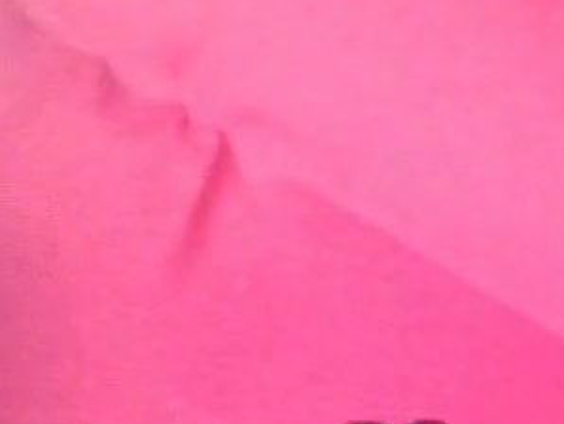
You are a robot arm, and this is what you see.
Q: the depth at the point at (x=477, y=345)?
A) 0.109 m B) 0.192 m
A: B
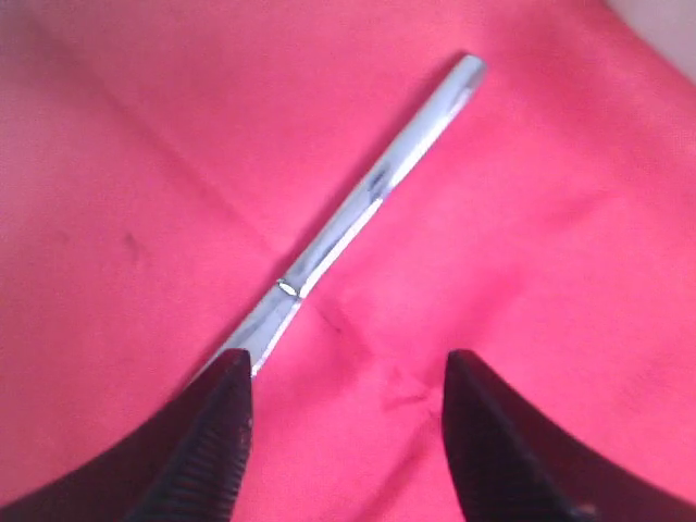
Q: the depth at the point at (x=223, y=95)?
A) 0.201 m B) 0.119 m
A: A
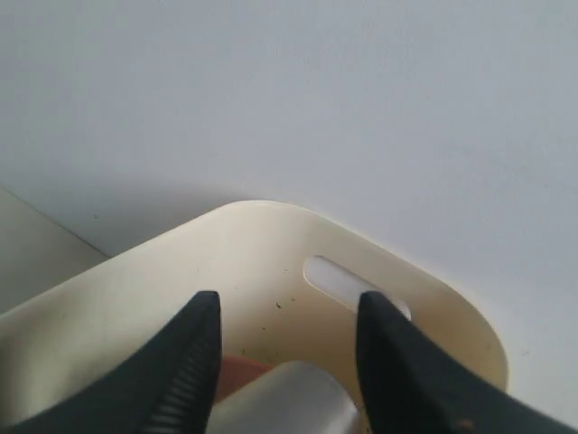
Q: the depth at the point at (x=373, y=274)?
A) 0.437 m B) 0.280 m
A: B
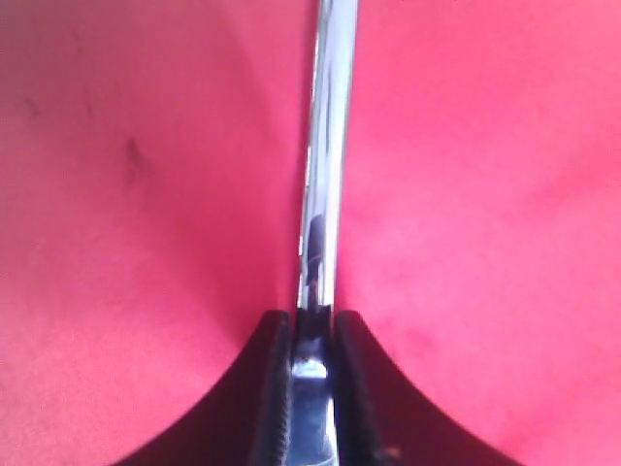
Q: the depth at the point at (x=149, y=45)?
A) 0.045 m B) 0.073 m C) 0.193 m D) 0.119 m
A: D
